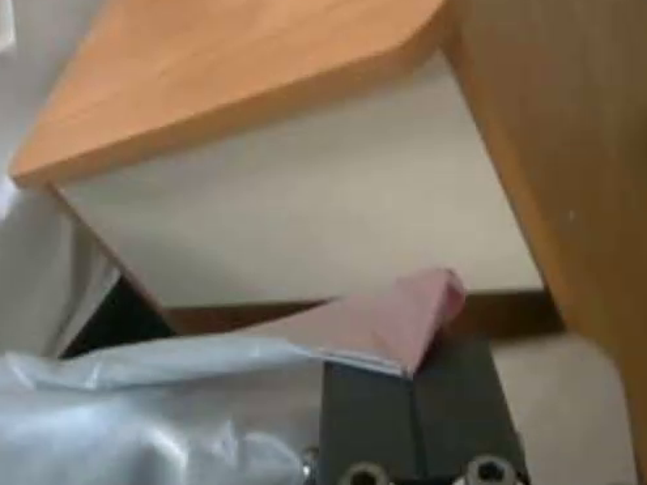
Pixel x=562, y=98 appears at a camera distance of 0.368 m.
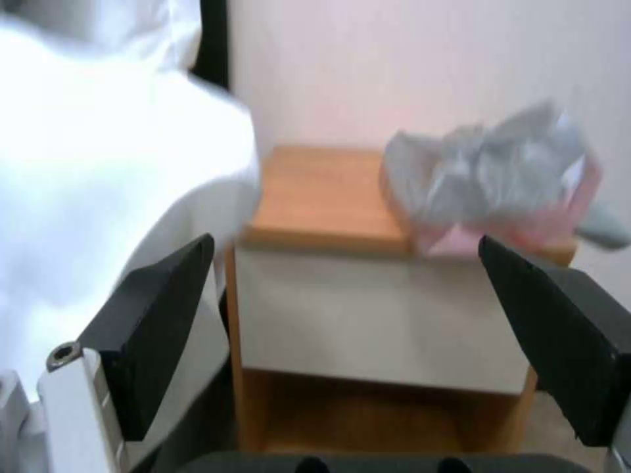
Pixel x=591, y=75 appears at a camera distance of 0.576 m.
